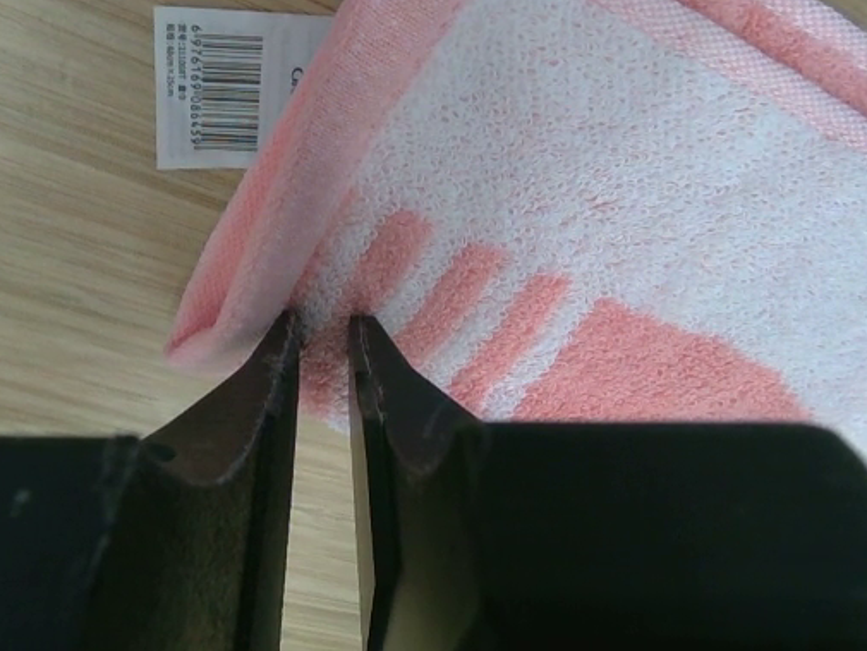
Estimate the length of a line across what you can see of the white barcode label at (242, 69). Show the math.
Actual size ≈ 3.0 cm
Edges: (242, 11), (242, 169)
Size in pixels = 169 − 11 = 158 px
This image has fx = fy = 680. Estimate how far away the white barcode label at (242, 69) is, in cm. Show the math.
Distance = focal length × actual size / size in pixels = 680 × 3.0 / 158 = 12.9 cm
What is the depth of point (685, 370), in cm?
15.9
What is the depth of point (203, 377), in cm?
15.7
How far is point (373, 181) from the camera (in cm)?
13.4
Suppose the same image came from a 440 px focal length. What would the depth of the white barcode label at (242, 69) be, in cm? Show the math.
Distance = focal length × actual size / size in pixels = 440 × 3.0 / 158 = 8.4 cm
